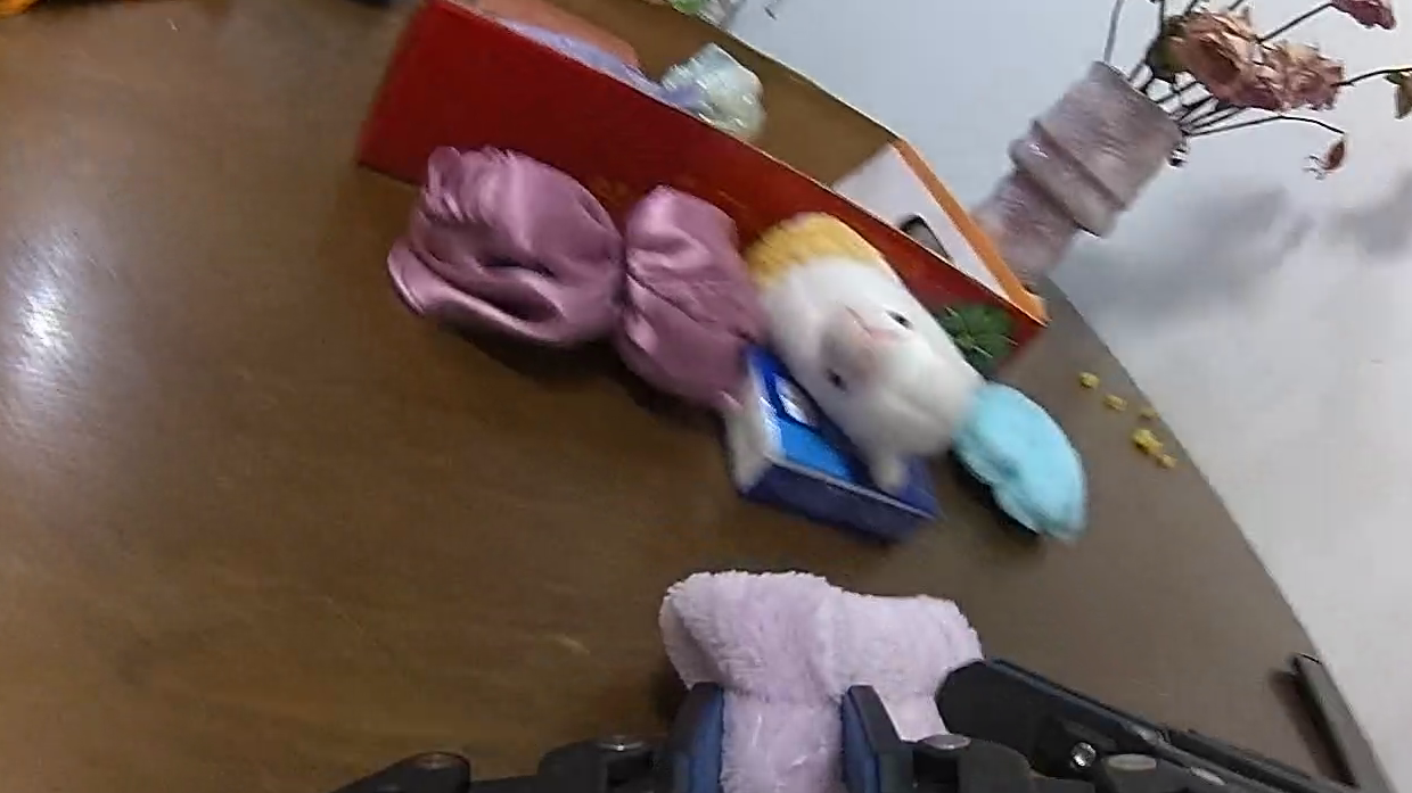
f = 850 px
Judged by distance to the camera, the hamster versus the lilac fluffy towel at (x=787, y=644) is farther.
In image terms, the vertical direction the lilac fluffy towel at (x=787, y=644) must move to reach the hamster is up.
